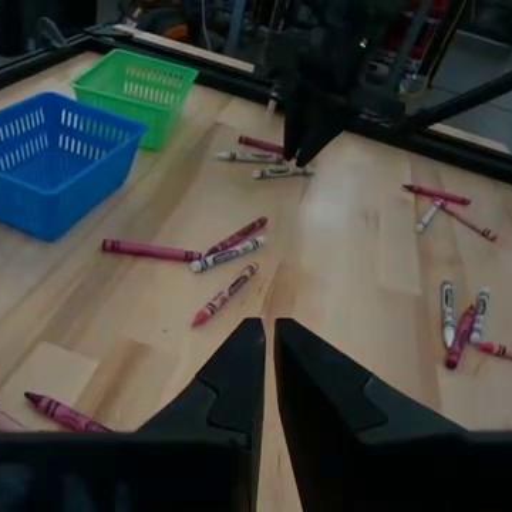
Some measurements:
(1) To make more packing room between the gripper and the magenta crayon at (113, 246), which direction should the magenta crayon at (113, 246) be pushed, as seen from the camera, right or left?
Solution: Left.
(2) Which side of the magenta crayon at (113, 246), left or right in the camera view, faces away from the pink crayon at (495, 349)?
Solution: Left.
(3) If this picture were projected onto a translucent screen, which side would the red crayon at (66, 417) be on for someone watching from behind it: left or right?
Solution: Right.
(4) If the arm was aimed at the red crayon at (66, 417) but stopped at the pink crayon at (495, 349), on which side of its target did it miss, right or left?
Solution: Right.
